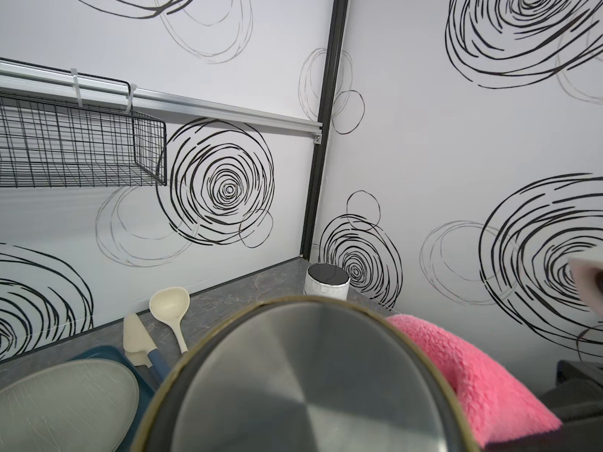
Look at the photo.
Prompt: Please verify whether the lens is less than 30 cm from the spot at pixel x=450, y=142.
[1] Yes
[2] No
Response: 2

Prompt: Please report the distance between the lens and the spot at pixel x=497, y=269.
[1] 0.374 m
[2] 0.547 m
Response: 2

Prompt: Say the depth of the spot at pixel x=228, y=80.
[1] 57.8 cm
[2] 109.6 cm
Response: 1

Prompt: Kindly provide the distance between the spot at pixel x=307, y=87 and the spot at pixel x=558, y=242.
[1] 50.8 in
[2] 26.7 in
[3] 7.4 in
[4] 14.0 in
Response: 2

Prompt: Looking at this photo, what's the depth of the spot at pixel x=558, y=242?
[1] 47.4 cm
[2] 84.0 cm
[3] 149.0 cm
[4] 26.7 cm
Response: 1

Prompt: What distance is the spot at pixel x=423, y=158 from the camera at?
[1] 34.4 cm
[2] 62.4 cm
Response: 2

